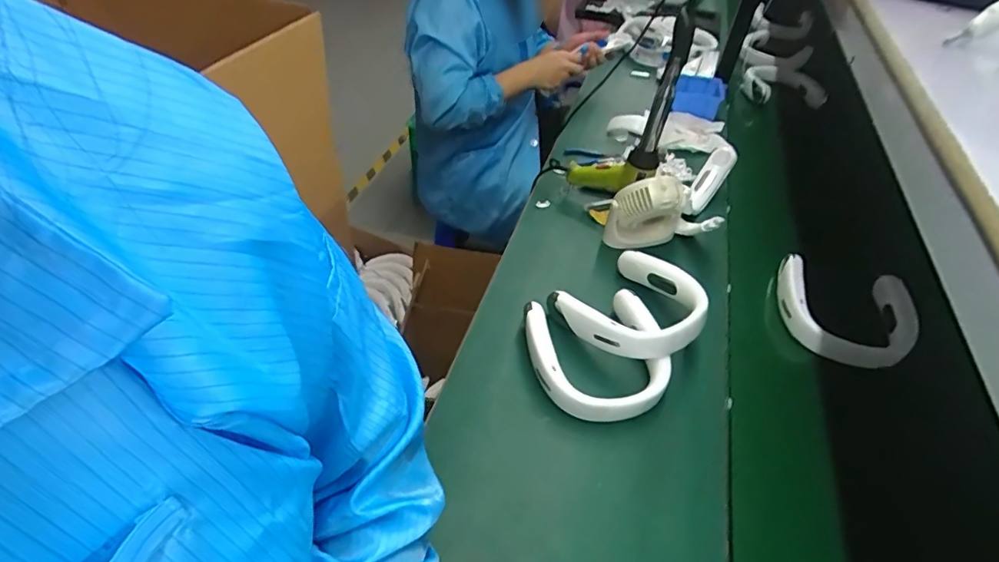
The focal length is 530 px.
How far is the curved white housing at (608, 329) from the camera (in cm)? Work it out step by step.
Endpoints: (550, 297), (708, 298)
Real size ≈ 24.8 cm
Size in pixels = sqrt((708 - 550)^2 + (298 - 297)^2) = 158 px
Depth = focal length * real size / size in pixels = 530 * 24.8 / 158 = 83.2 cm
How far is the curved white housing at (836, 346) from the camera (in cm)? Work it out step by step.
Endpoints: (776, 299), (919, 331)
Real size ≈ 24.5 cm
Size in pixels = sqrt((919 - 776)^2 + (331 - 299)^2) = 147 px
Depth = focal length * real size / size in pixels = 530 * 24.5 / 147 = 88.3 cm
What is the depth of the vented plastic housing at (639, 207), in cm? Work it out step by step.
Endpoints: (608, 212), (682, 212)
Real size ≈ 13.5 cm
Size in pixels = 682 - 608 = 74 px
Depth = focal length * real size / size in pixels = 530 * 13.5 / 74 = 96.7 cm
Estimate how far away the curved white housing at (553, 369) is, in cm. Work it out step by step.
Endpoints: (529, 357), (669, 357)
Real size ≈ 20.8 cm
Size in pixels = 669 - 529 = 140 px
Depth = focal length * real size / size in pixels = 530 * 20.8 / 140 = 78.7 cm
